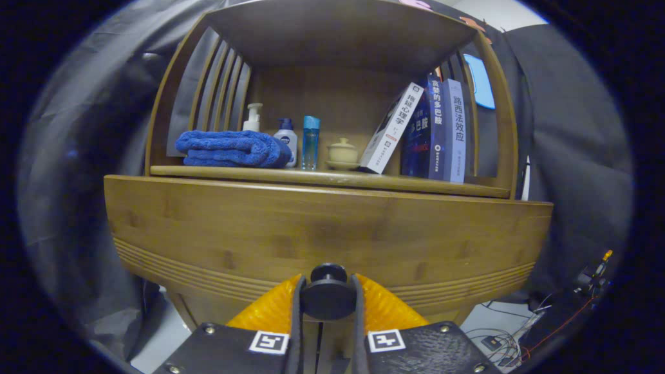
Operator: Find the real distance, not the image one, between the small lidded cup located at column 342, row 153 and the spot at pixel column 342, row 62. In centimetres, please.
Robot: About 34.9 cm, straight-line.
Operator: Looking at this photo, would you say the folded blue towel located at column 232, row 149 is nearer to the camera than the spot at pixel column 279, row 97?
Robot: yes
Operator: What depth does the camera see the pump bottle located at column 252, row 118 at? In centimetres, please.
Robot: It's about 49.1 cm away.
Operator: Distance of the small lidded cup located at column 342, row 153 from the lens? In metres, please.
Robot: 0.472 m, roughly.
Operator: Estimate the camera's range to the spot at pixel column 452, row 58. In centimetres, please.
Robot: About 35.6 cm.
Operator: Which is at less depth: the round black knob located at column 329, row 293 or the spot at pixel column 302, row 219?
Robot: the round black knob located at column 329, row 293
